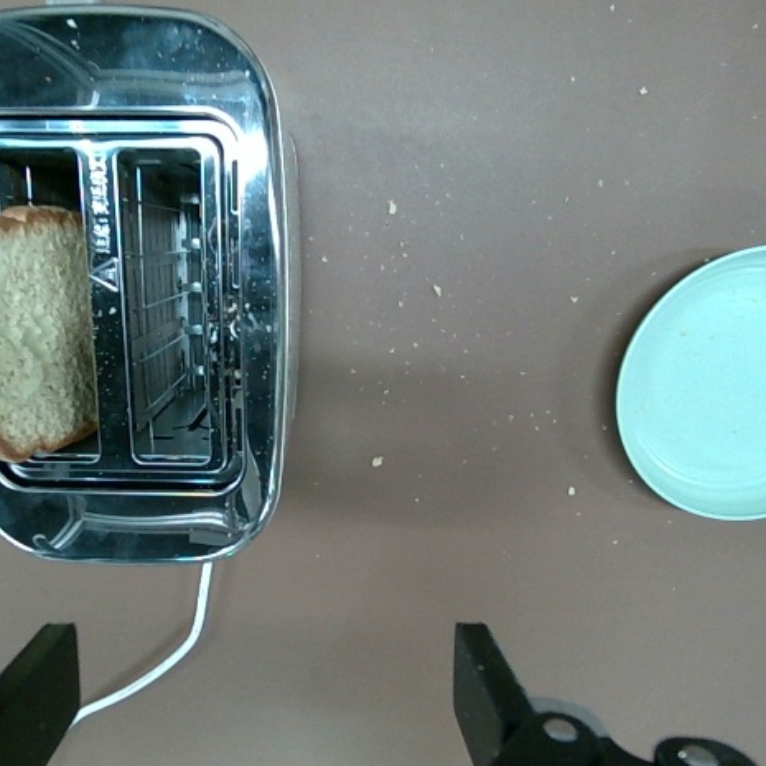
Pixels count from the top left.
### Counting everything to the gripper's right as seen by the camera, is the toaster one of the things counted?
no

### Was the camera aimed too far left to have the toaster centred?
no

